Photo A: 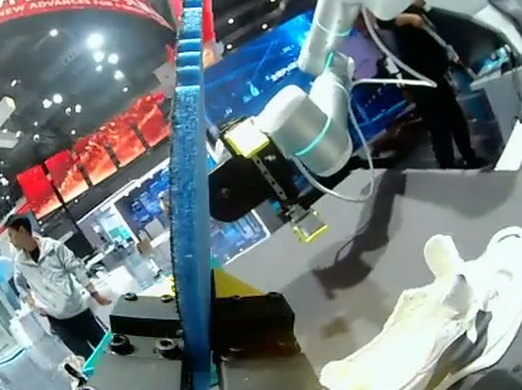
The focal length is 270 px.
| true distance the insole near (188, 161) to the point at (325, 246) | 662 millimeters |
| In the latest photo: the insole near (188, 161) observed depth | 63 millimeters |
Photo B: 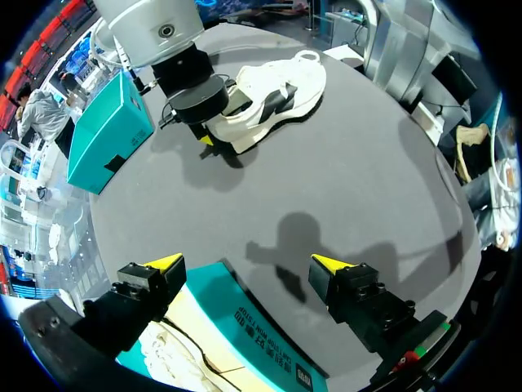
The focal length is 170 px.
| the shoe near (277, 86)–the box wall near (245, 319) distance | 396 millimeters |
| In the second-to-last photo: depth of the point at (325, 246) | 681 millimeters |
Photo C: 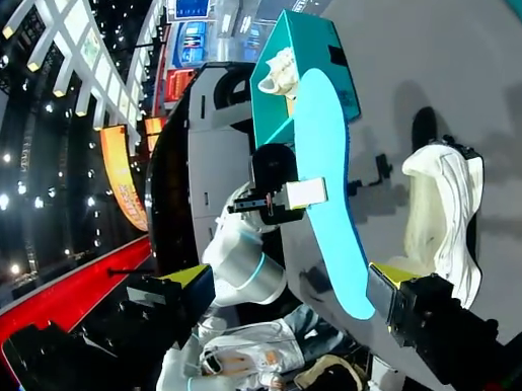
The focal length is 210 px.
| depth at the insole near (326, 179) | 184 millimeters |
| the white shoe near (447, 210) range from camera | 170 millimeters |
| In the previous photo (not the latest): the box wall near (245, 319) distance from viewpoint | 199 millimeters |
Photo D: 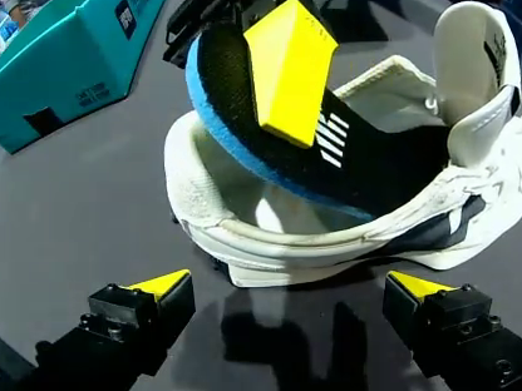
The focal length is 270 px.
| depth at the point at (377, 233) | 98 millimeters |
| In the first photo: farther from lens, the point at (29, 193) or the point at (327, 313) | The point at (29, 193) |
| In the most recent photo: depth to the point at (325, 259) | 120 millimeters |
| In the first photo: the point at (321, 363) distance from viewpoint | 335 millimeters |
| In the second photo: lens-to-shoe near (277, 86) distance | 280 millimeters |
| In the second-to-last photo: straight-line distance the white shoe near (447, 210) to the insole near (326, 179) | 149 millimeters |
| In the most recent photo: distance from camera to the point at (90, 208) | 238 millimeters |
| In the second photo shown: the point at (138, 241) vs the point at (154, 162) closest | The point at (138, 241) |
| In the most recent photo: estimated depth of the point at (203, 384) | 159 millimeters |
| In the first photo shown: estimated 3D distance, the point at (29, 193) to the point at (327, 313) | 7066 millimeters |
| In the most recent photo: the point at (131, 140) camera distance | 266 millimeters |
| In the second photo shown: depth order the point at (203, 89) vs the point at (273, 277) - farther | The point at (273, 277) |
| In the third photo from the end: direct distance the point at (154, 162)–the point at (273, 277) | 381 millimeters |
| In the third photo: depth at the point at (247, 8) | 3676 millimeters |
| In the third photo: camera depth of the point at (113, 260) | 5193 millimeters |
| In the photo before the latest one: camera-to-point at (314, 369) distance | 1462 millimeters |
